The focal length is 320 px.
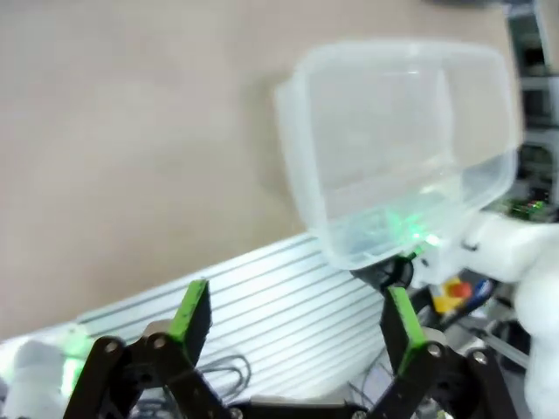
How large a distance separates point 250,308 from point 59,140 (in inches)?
16.33

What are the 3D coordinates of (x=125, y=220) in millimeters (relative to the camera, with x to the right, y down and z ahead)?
(-159, 6, 301)

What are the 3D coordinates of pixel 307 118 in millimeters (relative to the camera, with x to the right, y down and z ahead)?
(22, -77, 246)

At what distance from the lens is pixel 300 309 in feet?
1.941

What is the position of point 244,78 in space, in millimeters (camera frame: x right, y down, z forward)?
(-38, -144, 314)

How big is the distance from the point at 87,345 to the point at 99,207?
1.011ft

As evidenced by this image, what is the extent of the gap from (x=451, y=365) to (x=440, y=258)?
51.3 centimetres

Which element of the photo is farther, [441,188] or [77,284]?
[441,188]

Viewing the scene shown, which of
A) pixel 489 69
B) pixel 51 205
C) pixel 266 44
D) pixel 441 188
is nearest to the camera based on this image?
pixel 51 205

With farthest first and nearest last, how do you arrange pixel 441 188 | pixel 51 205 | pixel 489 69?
1. pixel 441 188
2. pixel 489 69
3. pixel 51 205

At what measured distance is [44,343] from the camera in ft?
1.322

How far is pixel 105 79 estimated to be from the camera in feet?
0.857

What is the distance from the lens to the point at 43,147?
0.822 ft

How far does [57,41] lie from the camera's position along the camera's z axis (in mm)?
229

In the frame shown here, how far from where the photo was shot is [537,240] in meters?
0.383

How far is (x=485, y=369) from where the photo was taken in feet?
0.256

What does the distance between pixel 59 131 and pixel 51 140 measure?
0.042 ft

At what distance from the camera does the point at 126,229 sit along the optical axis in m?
0.303

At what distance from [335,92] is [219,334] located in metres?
0.443

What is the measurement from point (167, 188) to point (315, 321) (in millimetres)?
434

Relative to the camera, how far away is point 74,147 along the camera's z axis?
0.868 feet

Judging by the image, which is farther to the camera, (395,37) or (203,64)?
(395,37)

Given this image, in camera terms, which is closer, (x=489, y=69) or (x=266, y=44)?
(x=266, y=44)
